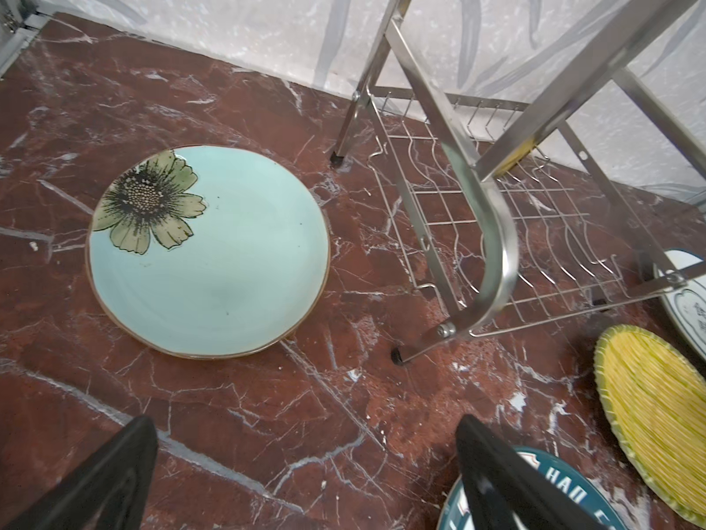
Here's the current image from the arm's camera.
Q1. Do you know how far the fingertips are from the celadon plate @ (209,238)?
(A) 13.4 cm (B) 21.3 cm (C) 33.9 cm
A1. B

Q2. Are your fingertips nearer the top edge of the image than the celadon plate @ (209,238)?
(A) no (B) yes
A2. A

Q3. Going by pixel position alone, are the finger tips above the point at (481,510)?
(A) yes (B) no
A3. A

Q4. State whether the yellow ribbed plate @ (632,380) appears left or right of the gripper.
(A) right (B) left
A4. A

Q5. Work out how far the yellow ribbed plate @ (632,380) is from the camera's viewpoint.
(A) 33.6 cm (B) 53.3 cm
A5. A

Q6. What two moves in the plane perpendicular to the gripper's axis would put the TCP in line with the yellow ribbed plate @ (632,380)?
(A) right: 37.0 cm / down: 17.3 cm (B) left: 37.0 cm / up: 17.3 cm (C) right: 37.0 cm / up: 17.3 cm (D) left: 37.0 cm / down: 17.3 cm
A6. A

